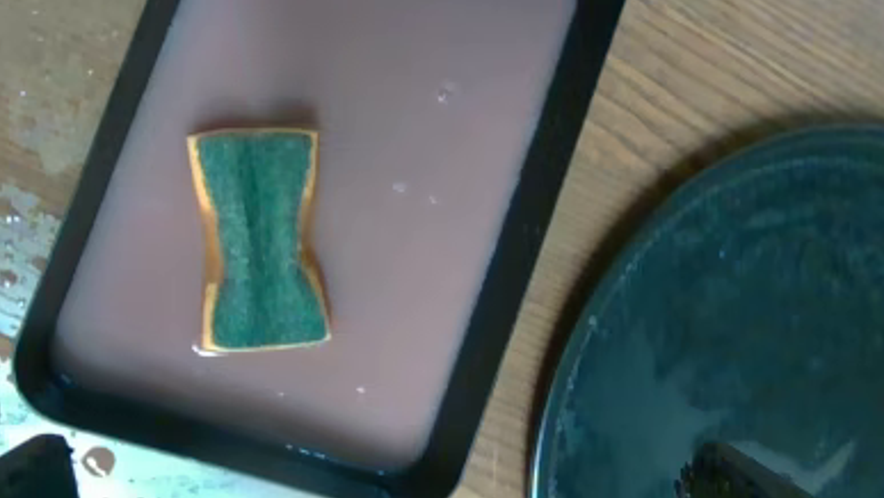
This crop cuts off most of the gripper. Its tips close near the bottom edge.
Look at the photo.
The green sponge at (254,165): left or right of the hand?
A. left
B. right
A. left
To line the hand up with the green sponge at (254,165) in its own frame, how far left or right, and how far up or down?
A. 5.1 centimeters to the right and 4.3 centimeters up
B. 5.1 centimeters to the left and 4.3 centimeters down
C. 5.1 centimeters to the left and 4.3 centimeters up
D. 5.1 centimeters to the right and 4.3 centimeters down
B. 5.1 centimeters to the left and 4.3 centimeters down
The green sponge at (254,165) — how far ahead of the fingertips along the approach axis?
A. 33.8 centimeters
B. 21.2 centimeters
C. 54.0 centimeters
B. 21.2 centimeters
